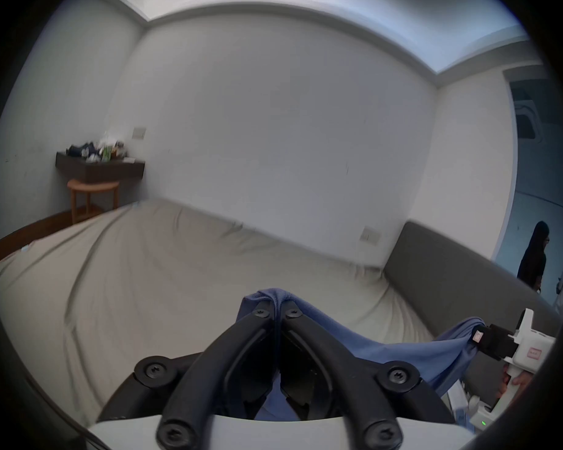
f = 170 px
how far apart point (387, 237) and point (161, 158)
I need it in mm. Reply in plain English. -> 1995 millimetres
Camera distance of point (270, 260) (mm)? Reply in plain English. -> The camera is 958 millimetres from point (270, 260).
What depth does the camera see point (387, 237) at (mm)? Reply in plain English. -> About 1275 millimetres from the camera.
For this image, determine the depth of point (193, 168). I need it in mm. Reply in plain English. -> About 1188 millimetres.
